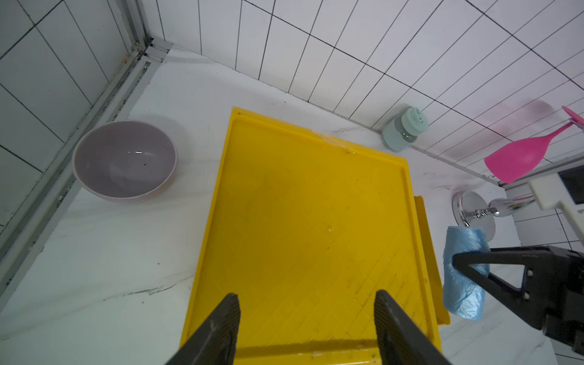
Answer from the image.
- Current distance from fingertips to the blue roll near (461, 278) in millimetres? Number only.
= 246
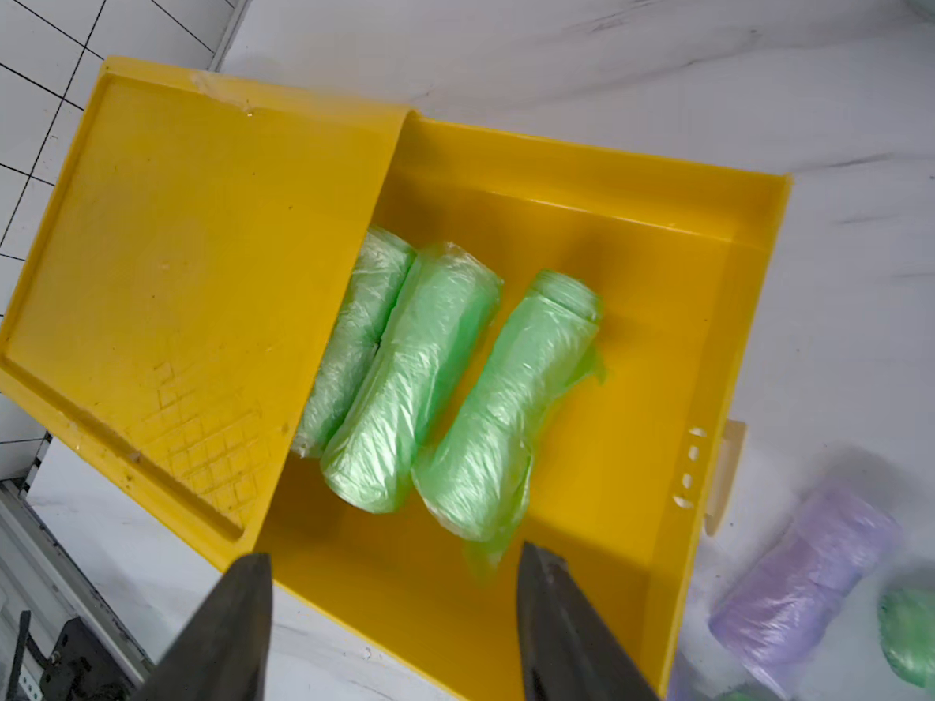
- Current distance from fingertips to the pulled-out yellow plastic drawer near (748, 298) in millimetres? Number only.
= 150
